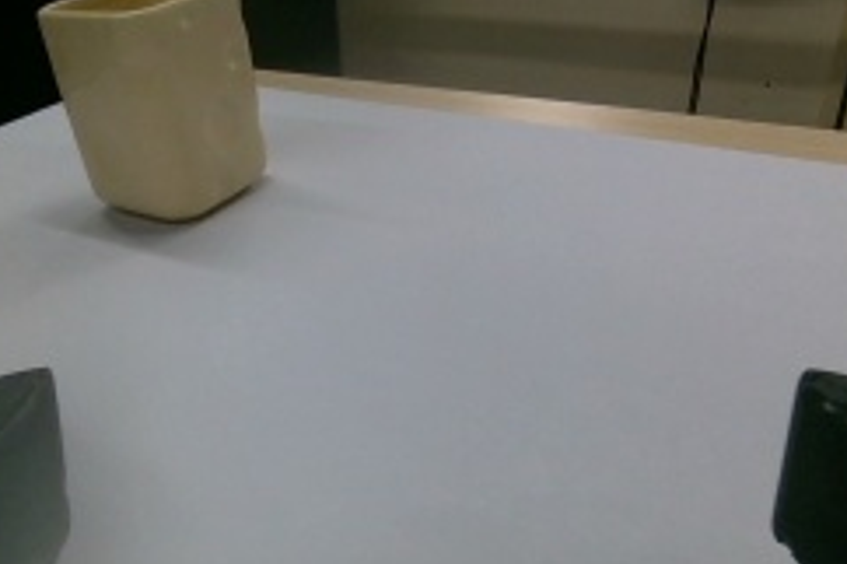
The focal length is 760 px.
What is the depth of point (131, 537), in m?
0.235
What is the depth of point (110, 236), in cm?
41.0
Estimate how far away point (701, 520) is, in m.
0.213
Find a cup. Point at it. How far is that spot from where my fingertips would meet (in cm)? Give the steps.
Where the fingertips would meet: pixel (412, 404), depth ≈ 11.2 cm
Cup: pixel (145, 36), depth ≈ 35.1 cm
Ahead = object depth − fingertip depth = 35.1 − 11.2 = 23.9 cm
Right of the fingertips ≈ -10.4 cm
Down from the fingertips ≈ -15.3 cm
Distance = √(ahead² + right² + down²) = √(23.9² + (-10.4)² + (-15.3)²) = 30.2 cm
